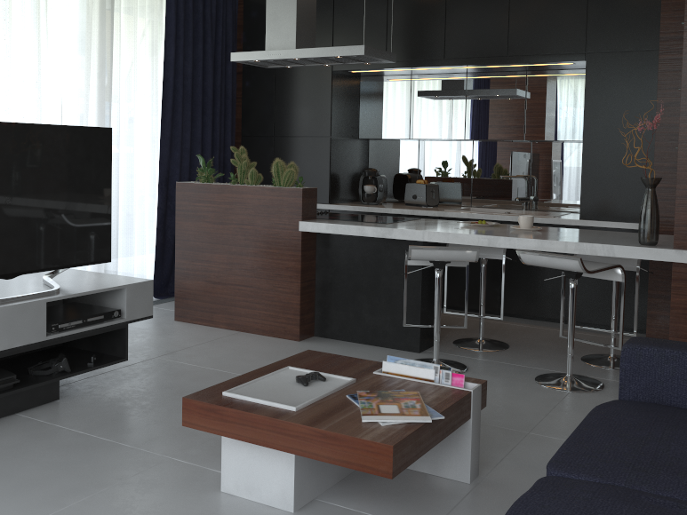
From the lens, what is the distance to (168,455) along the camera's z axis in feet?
10.2

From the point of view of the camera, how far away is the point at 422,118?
6547 millimetres

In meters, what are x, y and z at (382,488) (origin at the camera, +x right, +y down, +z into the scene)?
(0.14, 0.82, 2.85)

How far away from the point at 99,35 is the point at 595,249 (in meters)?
3.80

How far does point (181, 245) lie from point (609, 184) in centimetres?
297

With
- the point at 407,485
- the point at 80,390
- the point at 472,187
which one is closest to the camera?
the point at 407,485

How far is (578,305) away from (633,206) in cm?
80

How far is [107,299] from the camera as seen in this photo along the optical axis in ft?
13.2

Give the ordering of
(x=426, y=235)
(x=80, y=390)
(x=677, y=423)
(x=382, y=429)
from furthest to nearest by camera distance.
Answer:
1. (x=426, y=235)
2. (x=80, y=390)
3. (x=677, y=423)
4. (x=382, y=429)

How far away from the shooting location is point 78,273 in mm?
4234

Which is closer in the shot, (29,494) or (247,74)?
(29,494)

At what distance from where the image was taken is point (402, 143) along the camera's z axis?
6.88 m

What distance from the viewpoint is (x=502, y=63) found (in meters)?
5.67

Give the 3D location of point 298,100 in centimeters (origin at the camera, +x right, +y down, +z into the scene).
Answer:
(-38, -133, 658)

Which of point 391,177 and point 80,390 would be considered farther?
point 391,177

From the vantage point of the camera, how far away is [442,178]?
6.73m

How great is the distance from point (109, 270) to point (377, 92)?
2687 millimetres

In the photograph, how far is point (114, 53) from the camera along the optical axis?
5719 millimetres

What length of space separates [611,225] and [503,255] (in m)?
1.15

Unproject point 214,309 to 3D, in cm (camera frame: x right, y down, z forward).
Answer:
(-86, 35, 529)

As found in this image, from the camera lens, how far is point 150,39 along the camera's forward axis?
6.00m

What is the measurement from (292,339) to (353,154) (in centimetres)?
234
